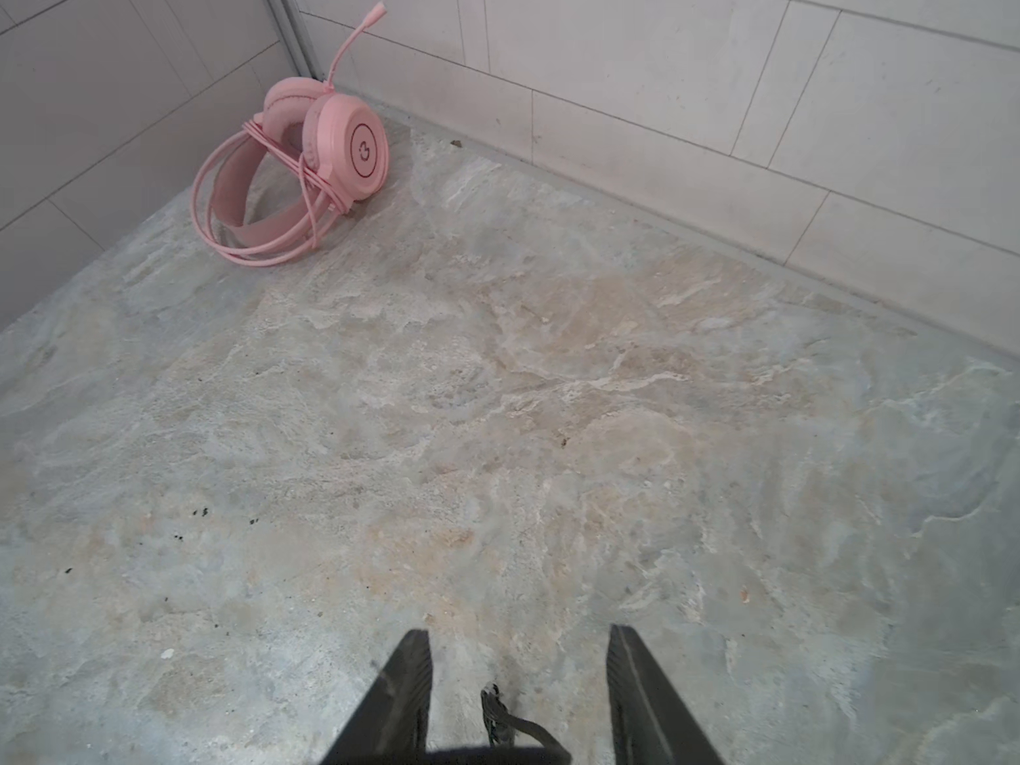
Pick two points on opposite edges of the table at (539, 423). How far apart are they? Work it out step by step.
True span ≈ 52.3 cm
Endpoints: (539, 178), (539, 721)
Span in the image = 721 - 178 = 543 px
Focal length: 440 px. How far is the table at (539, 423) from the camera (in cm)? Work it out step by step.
Distance from the camera = focal length · true span / span in the image = 440 · 52.3 / 543 = 42.4 cm
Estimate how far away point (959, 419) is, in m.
0.389
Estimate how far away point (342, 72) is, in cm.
67.1
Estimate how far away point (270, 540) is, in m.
0.374
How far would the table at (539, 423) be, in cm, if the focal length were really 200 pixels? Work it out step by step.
Distance from the camera = focal length · true span / span in the image = 200 · 52.3 / 543 = 19.3 cm
